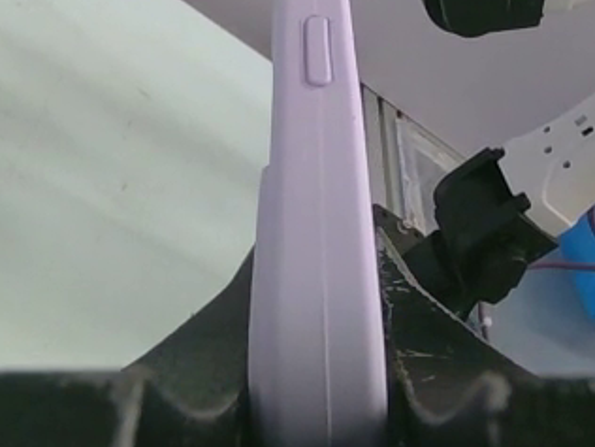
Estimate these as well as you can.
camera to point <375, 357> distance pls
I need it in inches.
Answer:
2.9
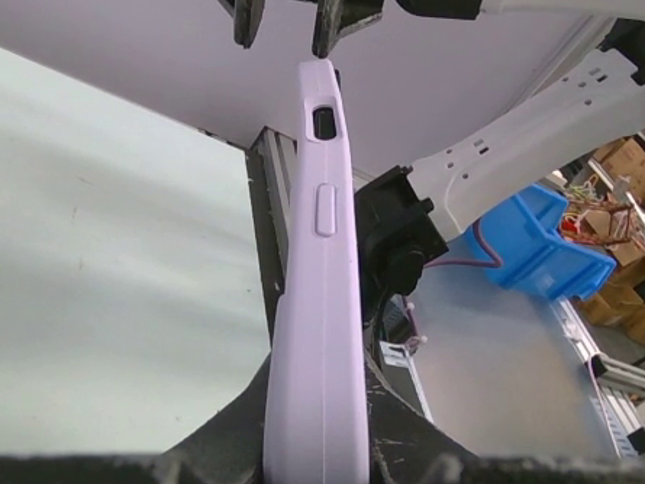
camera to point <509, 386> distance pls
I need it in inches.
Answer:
26.4
